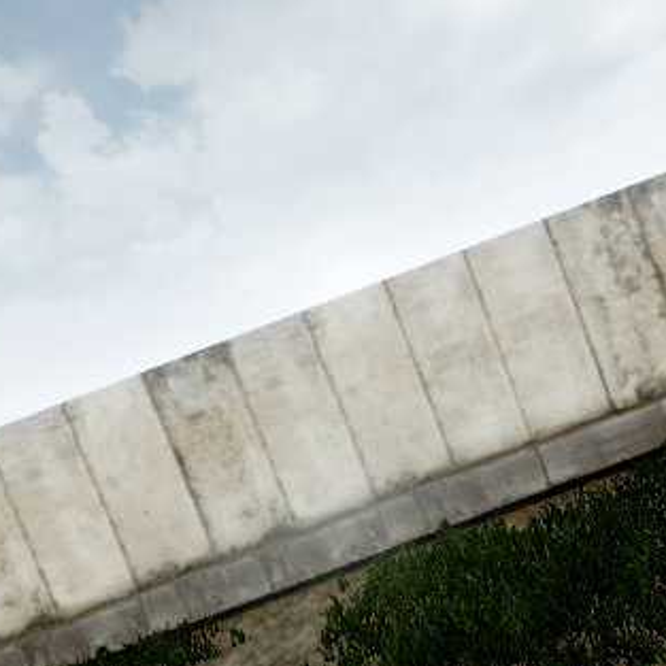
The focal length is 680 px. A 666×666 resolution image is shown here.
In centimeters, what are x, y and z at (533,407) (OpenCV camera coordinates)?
(287, 109, 967)

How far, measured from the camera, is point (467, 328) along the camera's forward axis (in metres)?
9.66

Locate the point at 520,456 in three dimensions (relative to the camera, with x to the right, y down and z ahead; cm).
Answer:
(269, 179, 965)

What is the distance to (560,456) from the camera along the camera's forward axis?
9640 millimetres

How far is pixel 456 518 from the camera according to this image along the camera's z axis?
31.8 ft

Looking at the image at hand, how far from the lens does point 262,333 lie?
9.71 meters

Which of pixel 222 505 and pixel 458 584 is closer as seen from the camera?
pixel 458 584

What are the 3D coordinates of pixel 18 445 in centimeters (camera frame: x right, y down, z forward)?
(-450, 164, 978)

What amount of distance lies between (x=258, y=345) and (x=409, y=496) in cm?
306

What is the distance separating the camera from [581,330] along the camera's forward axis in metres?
9.64

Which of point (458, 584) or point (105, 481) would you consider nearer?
point (458, 584)

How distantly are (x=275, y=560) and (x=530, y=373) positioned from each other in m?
4.55

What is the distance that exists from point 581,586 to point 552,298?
4320 millimetres

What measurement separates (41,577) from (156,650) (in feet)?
7.00

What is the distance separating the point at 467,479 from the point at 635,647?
437cm

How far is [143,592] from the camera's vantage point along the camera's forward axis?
9.78 meters

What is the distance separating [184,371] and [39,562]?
3.50 meters

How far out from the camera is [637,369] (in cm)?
964

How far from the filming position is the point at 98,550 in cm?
979

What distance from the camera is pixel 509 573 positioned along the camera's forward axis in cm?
725

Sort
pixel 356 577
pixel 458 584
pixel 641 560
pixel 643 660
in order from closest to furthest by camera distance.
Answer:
pixel 643 660, pixel 641 560, pixel 458 584, pixel 356 577

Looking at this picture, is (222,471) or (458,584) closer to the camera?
(458,584)

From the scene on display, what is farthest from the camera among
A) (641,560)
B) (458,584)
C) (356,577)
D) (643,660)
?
(356,577)
